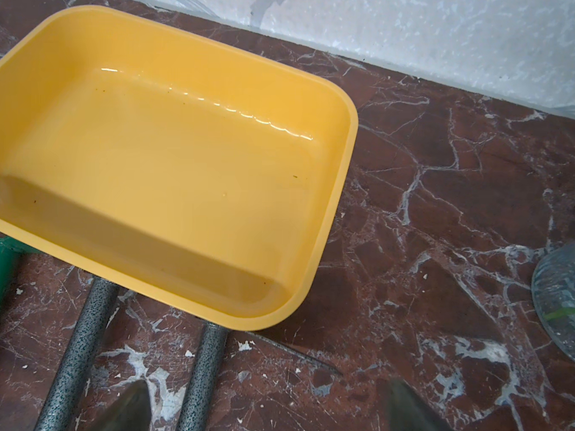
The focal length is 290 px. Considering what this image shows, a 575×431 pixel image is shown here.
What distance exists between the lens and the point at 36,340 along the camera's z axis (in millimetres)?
235

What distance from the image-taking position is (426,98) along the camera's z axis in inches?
16.49

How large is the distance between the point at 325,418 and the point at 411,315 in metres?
0.12

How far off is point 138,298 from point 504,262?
384mm

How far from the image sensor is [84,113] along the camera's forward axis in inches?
13.07

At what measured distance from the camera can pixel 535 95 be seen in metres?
0.46

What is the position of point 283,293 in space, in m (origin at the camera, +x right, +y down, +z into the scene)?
(-0.005, 0.070, 0.273)

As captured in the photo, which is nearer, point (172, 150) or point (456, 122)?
point (172, 150)

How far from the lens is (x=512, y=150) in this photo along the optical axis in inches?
15.64

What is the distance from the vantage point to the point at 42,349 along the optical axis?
233 millimetres

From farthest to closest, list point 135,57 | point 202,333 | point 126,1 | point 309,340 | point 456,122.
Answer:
point 126,1 → point 456,122 → point 135,57 → point 309,340 → point 202,333

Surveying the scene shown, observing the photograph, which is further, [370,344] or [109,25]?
[109,25]

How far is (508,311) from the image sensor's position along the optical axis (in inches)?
11.98

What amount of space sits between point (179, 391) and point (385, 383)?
184 mm

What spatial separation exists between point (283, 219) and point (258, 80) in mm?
149

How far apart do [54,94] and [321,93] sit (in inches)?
11.95

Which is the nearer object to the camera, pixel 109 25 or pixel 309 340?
pixel 309 340

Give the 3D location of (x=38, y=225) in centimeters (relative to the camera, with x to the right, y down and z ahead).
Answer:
(-25.1, 0.9, 26.8)

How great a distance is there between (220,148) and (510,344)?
1.165 ft

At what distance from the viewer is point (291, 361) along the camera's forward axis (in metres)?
0.26

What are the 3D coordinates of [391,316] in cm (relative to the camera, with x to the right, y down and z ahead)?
(10.1, 9.4, 28.6)

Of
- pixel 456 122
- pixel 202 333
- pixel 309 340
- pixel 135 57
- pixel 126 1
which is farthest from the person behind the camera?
pixel 126 1

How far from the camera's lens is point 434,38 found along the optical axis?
433 millimetres
